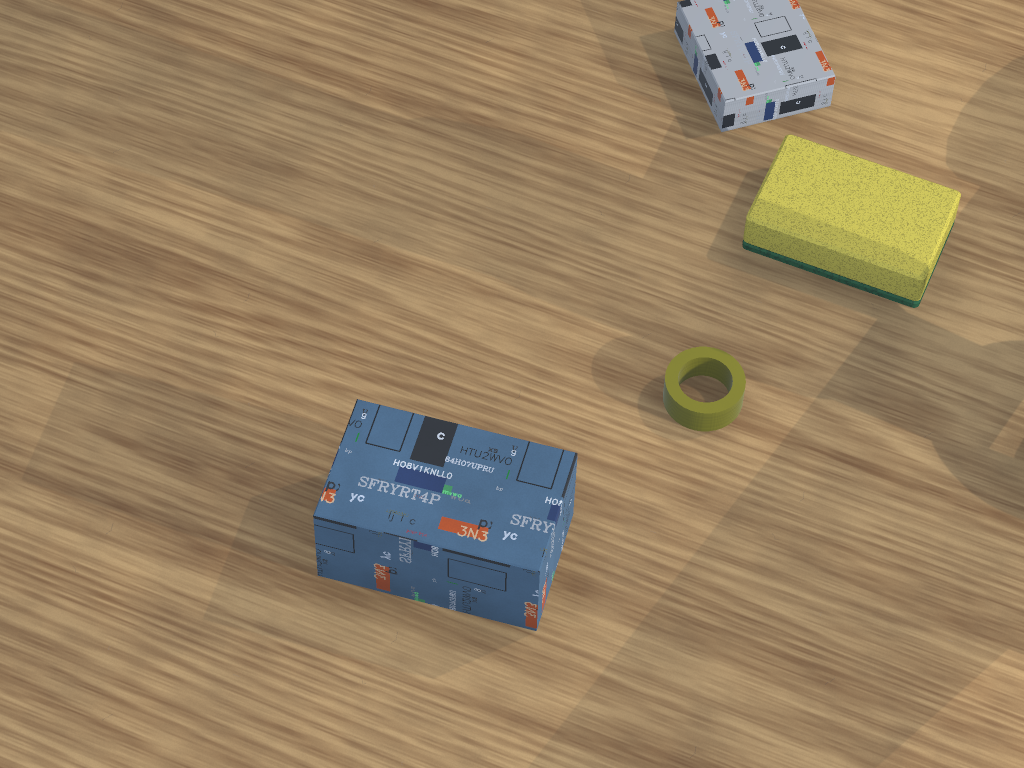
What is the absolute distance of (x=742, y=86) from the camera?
170.4 cm

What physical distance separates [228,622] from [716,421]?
30.6 cm

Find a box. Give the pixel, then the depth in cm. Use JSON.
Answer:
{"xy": [753, 59], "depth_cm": 171.7}

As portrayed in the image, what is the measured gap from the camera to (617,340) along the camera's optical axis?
5.347 ft

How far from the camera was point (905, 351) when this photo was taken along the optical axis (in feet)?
5.346

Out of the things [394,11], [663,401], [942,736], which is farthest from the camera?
[394,11]

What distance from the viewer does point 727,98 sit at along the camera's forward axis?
169.8 centimetres

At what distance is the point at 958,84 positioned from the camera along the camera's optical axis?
1.748 metres

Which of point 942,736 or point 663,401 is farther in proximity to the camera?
point 663,401

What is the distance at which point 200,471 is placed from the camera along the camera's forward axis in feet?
5.157

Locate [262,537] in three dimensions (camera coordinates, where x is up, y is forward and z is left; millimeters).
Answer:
(-87, 1548, 141)

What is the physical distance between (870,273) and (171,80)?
46.1cm

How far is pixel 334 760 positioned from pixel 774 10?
0.580m

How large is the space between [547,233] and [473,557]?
0.279 meters

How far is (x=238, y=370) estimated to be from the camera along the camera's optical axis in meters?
1.612

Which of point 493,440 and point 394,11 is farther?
point 394,11

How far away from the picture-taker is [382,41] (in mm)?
1759

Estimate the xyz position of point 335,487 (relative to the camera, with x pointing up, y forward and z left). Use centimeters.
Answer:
(-5.6, 149.0, 9.6)
